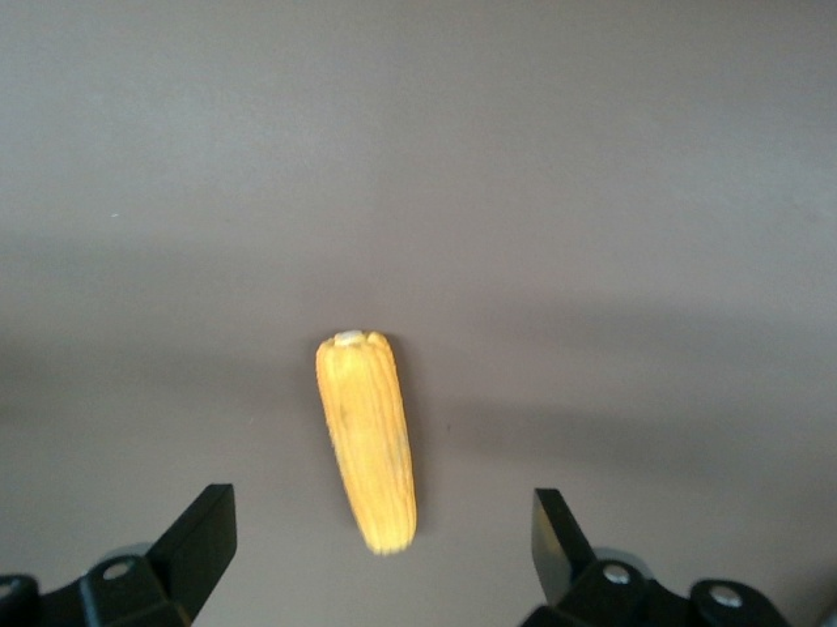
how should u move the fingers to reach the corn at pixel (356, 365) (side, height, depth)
0.03 meters left / 0.01 meters up / 0.16 meters forward
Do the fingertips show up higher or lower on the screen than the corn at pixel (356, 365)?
lower
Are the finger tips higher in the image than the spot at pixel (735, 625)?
yes
